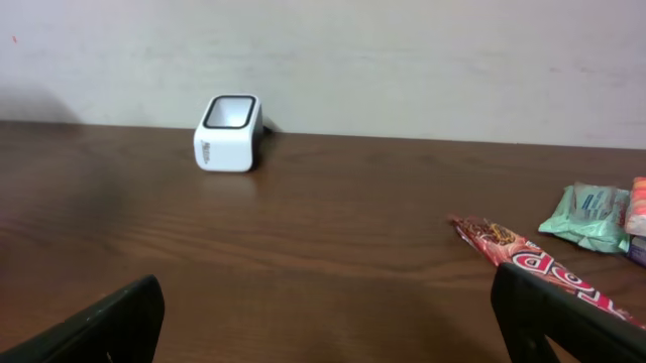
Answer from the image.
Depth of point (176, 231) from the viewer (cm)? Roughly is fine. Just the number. 39
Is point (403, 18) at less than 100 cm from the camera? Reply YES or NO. YES.
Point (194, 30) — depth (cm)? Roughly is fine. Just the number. 57
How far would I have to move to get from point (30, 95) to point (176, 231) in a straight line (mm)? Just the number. 590
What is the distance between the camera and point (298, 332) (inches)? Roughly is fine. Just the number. 11
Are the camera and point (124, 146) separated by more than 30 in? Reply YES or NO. NO.
